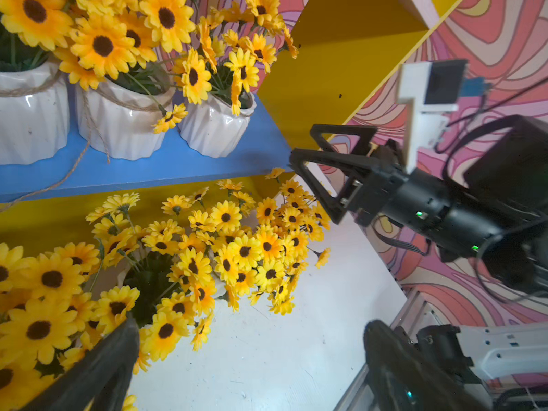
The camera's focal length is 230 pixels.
Find the gripper-frame vertical offset from the pointing axis to the twine-tied sunflower pot located at column 0, row 113. (in cm) Round it. Looks like 7 cm up.
Report the distance the twine-tied sunflower pot located at column 0, row 113 lies ahead of the fingertips along the gripper's heading. (in cm) Round it. 11 cm in the pointing direction.
Exercise: find the lateral displacement from the fingertips to the twine-tied sunflower pot located at column 0, row 113. (in cm) Round it. It comes to 18 cm left.
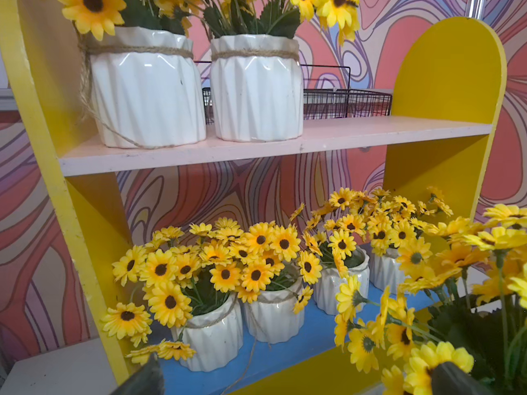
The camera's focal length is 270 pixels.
Find the gripper-frame vertical offset from the pointing axis to the twine located at column 246, row 53. (in cm) Round it. Looks like 10 cm up.
Report the distance the twine located at column 246, row 53 lies ahead of the fingertips along the gripper's heading. (in cm) Round it. 20 cm in the pointing direction.
Exercise: find the lateral displacement from the fingertips to the twine located at column 246, row 53. (in cm) Round it. It comes to 4 cm left.
